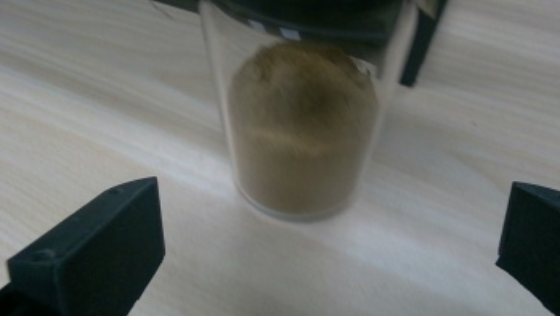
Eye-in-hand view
I want the depth gap: how far behind the spot at pixel (305,299) is the spot at pixel (543,32), in metres? Number only.
0.103
What's the depth of the spot at pixel (109,39) in this frame, in metres? Number only.
0.223
Distance of the spot at pixel (143,26) from the lens, in metres? Number only.
0.231
Need depth of the spot at pixel (84,103) from the camera. Report lengths in metres. Number only.
0.187
